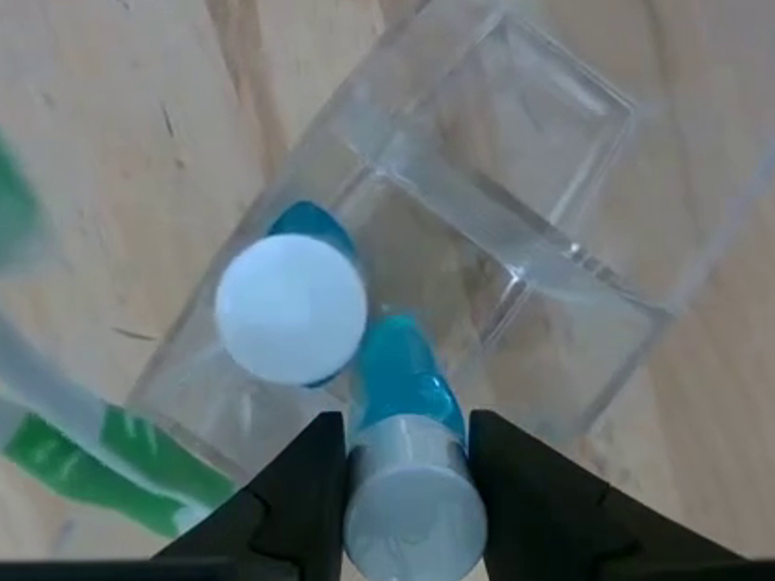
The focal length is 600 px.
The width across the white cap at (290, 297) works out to 2.5 cm.
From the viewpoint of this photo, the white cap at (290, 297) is 9.6 cm away.
